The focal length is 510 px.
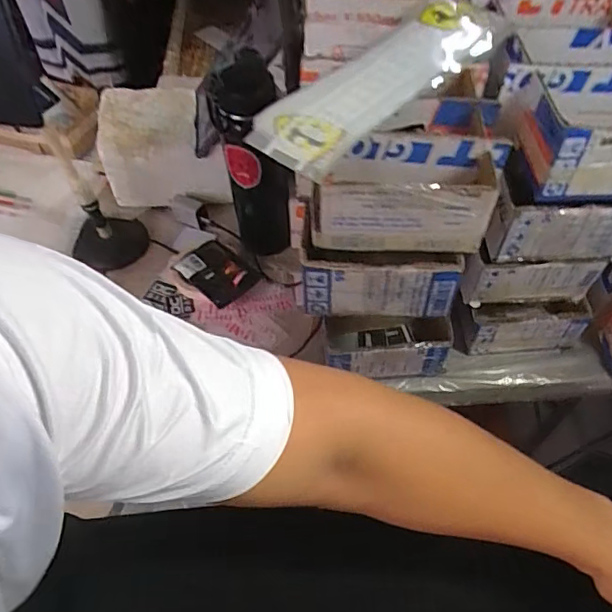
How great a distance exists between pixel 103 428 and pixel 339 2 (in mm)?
585

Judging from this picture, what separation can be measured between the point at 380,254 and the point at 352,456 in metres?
0.240

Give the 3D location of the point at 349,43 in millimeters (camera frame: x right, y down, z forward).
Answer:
(50, -273, 586)

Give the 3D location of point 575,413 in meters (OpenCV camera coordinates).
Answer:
(0.517, 0.206, 0.922)

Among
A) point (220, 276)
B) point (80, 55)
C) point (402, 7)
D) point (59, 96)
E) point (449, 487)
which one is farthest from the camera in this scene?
point (80, 55)

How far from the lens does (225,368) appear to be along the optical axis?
247mm

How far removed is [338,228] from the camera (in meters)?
0.457

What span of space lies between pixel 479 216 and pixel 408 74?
162 mm

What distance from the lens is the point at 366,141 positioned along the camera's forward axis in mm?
458

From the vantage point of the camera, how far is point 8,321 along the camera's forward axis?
0.581 ft

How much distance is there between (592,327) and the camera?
0.698 metres

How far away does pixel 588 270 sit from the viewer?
0.593 meters

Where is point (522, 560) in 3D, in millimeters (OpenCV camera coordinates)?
(182, 215, 394)

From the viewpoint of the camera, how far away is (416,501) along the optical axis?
0.295 metres

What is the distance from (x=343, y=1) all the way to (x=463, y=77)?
7.51 inches

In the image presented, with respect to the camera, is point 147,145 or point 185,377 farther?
point 147,145

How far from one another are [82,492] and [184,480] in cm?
4.2

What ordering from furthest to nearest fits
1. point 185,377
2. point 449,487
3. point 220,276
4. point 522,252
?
point 220,276, point 522,252, point 449,487, point 185,377

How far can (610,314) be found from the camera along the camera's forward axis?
66.5cm

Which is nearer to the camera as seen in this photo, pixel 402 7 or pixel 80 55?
pixel 402 7

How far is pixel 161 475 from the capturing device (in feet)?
0.734

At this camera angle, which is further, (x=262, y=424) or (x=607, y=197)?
(x=607, y=197)

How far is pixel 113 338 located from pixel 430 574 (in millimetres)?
346
